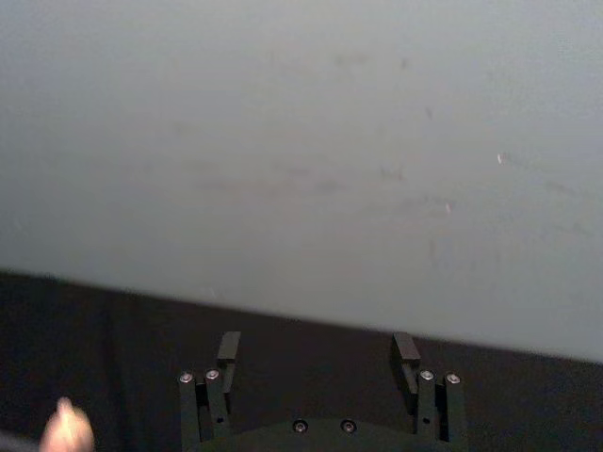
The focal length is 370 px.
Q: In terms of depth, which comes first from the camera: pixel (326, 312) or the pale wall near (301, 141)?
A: the pale wall near (301, 141)
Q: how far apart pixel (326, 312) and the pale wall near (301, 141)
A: roughly 20.3 centimeters
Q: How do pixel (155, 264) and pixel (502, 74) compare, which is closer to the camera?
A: pixel (502, 74)
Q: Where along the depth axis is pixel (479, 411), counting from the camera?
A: roughly 32.9 centimeters
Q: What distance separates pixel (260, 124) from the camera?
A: roughly 36.7 centimeters
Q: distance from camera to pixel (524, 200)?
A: roughly 33.9 centimeters
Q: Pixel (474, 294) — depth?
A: roughly 39.0 centimeters
